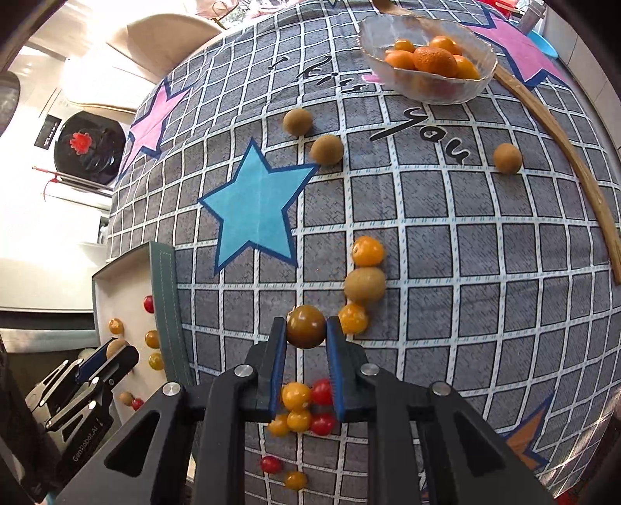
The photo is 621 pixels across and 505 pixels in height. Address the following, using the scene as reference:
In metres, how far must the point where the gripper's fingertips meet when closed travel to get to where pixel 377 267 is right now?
0.071

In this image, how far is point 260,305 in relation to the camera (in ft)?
0.645

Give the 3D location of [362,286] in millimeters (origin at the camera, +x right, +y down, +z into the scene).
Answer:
(37, 14, 149)

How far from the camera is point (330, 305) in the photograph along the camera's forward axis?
17.6 centimetres

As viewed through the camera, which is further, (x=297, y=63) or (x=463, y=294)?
(x=297, y=63)

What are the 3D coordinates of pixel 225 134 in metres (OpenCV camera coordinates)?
(-0.088, -0.145, 0.227)

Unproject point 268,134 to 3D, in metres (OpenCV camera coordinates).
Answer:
(-0.037, -0.131, 0.213)

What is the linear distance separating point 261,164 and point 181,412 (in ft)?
0.688

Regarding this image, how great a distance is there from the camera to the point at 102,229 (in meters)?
0.935

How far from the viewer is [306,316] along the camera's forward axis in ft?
0.372

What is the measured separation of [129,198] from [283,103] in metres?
0.285

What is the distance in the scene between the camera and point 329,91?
7.37 inches

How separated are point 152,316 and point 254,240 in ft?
0.573

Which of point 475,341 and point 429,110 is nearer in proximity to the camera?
point 475,341

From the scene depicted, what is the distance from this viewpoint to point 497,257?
0.434 ft

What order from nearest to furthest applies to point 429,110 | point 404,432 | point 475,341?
1. point 404,432
2. point 475,341
3. point 429,110

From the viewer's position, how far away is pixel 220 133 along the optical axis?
0.752ft

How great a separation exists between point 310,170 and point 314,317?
13.0cm

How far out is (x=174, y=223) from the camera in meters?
0.250

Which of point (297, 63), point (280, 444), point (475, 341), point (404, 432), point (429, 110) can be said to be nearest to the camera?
point (404, 432)

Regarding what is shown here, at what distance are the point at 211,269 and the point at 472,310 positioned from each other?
0.228 metres

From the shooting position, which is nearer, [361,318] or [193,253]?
[361,318]

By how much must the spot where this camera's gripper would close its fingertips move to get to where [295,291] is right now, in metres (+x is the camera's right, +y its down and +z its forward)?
(-0.009, -0.015, 0.058)

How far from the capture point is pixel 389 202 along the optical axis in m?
0.165

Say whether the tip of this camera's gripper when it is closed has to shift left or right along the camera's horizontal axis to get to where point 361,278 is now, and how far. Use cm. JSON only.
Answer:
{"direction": "right", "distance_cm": 3.5}

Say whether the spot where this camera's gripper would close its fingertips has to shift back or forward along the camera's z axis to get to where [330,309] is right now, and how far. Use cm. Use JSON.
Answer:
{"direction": "forward", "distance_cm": 4.6}

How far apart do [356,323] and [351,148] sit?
0.138 m
